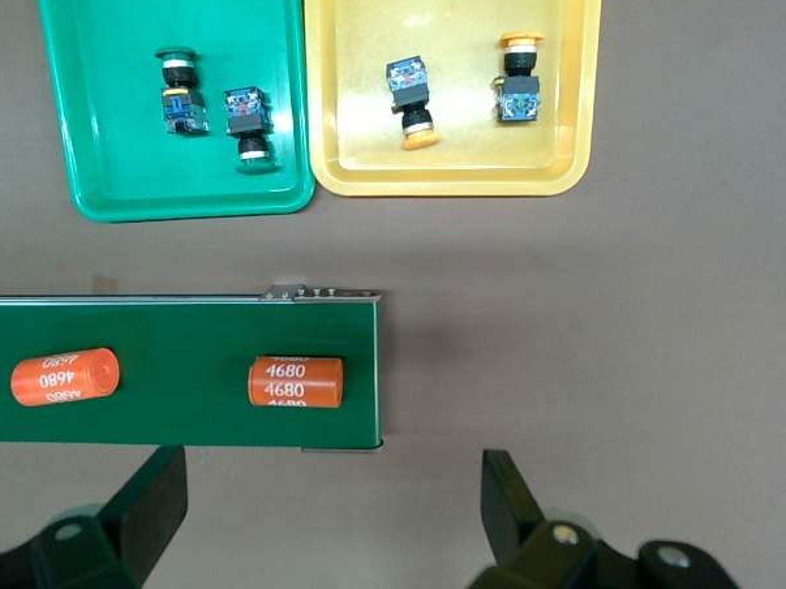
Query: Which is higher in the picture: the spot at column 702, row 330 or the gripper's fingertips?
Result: the spot at column 702, row 330
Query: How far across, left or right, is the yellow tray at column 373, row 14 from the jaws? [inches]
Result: 0.6 in right
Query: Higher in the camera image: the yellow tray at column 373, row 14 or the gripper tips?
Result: the yellow tray at column 373, row 14
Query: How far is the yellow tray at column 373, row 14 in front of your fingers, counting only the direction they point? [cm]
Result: around 35.3 cm
